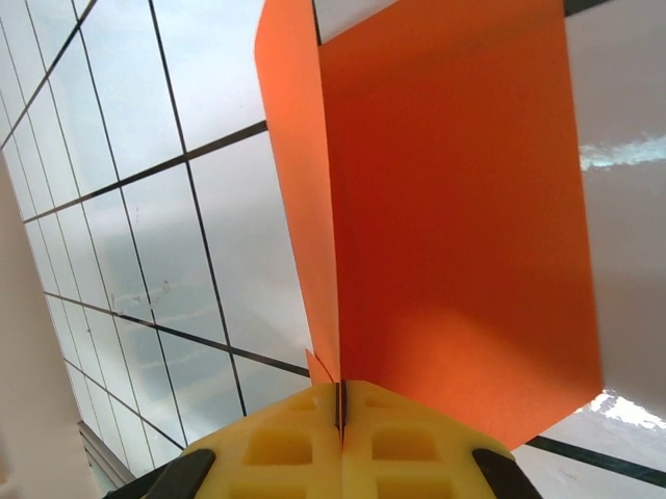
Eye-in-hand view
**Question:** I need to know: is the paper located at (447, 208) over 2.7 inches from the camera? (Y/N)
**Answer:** Y.

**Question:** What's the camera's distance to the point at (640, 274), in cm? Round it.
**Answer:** 8 centimetres.

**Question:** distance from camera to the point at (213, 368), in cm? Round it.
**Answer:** Its depth is about 24 centimetres.

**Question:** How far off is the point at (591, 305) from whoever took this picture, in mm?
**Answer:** Close to 89 millimetres.

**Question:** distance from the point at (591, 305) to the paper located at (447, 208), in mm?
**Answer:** About 39 millimetres apart.

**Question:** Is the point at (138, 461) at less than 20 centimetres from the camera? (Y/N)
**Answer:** N.

